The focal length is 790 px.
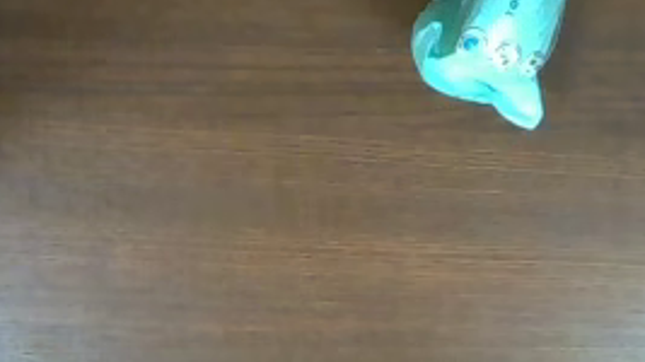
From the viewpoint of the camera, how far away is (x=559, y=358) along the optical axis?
1.246 ft

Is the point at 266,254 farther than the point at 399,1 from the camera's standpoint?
Yes

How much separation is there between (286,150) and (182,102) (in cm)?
5.0

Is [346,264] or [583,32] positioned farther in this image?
[346,264]

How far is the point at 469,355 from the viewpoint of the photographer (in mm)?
383

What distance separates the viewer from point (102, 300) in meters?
0.39

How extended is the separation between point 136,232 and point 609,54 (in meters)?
0.23

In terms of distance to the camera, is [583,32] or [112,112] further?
[112,112]

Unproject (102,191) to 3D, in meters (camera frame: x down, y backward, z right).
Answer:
(0.005, -0.381, -0.095)

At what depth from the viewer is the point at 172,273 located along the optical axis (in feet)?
1.27

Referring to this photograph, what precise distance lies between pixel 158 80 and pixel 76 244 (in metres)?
0.08

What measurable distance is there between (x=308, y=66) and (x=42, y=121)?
11.8 centimetres

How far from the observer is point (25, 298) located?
39.4 cm

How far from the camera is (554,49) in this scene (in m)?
0.35

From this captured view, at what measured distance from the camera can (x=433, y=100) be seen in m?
0.36

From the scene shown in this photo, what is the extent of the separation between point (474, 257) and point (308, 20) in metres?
0.14

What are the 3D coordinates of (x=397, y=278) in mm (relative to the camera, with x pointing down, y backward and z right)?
(47, -378, 37)

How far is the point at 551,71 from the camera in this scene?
352 millimetres

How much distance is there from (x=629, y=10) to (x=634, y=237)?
110mm

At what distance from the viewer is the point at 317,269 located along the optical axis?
380mm

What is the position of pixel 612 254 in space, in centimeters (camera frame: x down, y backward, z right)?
(3.7, -36.7, 14.1)
